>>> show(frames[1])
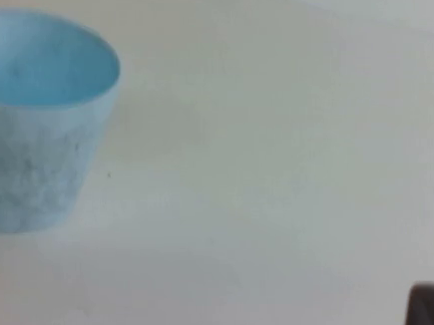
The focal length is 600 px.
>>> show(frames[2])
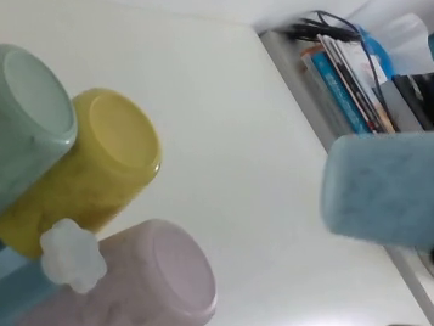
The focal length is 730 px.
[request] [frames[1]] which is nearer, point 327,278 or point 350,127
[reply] Looking at point 327,278 and point 350,127, what sits nearer the lens is point 327,278.
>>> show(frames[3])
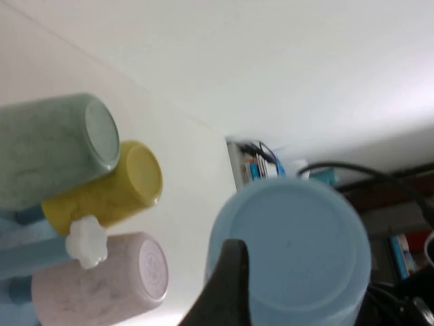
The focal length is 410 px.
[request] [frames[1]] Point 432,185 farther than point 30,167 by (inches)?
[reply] The offset in depth of point 432,185 relative to point 30,167 is 6.6 inches.
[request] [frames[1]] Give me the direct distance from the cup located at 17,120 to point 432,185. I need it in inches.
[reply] Between the cup located at 17,120 and point 432,185, the distance is 11.6 inches.
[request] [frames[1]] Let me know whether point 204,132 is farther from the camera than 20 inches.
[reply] no
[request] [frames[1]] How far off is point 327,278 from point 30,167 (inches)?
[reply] The estimated distance from point 327,278 to point 30,167 is 6.5 inches.
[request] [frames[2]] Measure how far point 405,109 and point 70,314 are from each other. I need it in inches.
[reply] A straight line from point 405,109 to point 70,314 would be 41.5 inches long.
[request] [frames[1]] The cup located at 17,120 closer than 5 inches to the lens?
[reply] no
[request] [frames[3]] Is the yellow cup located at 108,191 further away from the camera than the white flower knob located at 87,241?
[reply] yes
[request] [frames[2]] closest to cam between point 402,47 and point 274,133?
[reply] Between point 402,47 and point 274,133, the lens is nearest to point 274,133.
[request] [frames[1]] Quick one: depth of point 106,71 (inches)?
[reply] Point 106,71 has a depth from the camera of 10.8 inches.
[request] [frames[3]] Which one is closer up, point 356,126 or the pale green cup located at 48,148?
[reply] Of point 356,126 and the pale green cup located at 48,148, the one in front from the camera's view is the pale green cup located at 48,148.
